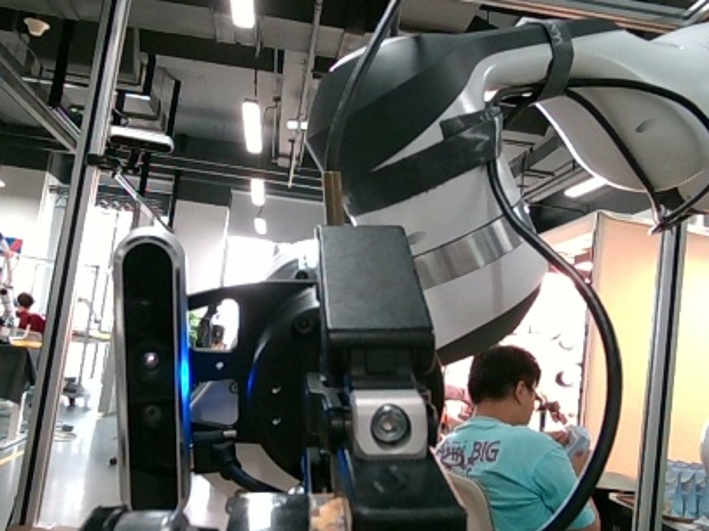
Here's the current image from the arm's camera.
The distance between the camera and the surface at x=175, y=491 comes out to 192 mm.
Between the surface at x=591, y=144 and the surface at x=325, y=468, the one that comes first in depth is the surface at x=325, y=468.
Weighing the surface at x=402, y=133 against the surface at x=79, y=186 for camera distance, the nearer is the surface at x=402, y=133.
The estimated depth of the surface at x=633, y=154 from the camera is 486 mm.
The estimated depth of the surface at x=680, y=81 from the camera is 458 mm.
